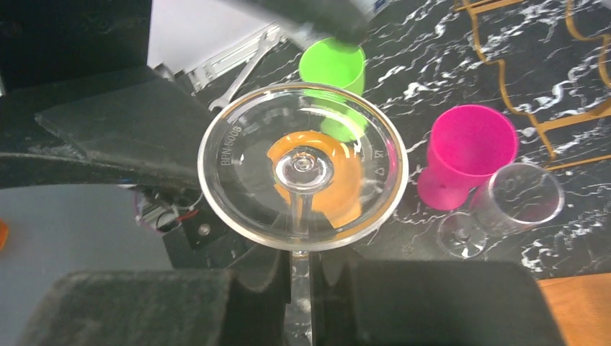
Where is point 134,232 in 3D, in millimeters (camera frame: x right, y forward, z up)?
(-310, 561, -102)

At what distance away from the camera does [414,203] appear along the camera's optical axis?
477 millimetres

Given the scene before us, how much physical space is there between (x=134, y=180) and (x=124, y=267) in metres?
0.536

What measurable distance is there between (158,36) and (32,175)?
64.4cm

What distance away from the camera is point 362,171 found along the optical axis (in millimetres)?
110

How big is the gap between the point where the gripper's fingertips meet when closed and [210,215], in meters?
0.422

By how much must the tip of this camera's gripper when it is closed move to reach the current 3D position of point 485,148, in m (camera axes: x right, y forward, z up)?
(0.213, 0.215, 0.051)

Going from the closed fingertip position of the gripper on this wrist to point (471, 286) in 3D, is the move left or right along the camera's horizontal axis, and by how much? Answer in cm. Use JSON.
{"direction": "right", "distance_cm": 1.9}

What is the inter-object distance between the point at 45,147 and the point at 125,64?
1.95 inches

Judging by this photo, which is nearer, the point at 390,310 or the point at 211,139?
the point at 390,310

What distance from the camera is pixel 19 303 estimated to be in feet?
1.847

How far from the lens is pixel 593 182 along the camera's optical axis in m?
0.437

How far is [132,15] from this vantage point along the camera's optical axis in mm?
112

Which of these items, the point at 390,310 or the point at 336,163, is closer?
the point at 390,310

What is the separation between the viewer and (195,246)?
524 mm

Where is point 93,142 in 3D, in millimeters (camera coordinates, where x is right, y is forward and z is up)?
(-64, 93, 10)

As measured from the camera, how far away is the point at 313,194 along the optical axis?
0.106m

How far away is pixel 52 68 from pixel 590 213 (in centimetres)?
58.0

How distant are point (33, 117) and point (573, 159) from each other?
0.595 m

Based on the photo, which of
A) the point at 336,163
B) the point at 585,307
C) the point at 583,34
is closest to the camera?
the point at 336,163

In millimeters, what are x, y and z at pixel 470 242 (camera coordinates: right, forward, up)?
(233, 441, -94)

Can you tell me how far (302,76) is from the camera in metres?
0.404

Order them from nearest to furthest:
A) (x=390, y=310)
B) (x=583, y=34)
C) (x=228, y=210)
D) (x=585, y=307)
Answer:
(x=390, y=310) → (x=228, y=210) → (x=585, y=307) → (x=583, y=34)

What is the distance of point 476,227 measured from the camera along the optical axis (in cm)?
44.4

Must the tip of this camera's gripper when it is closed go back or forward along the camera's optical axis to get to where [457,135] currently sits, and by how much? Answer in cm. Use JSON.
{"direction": "forward", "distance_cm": 22.8}

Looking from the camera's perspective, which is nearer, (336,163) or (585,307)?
(336,163)

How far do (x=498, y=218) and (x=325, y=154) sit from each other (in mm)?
222
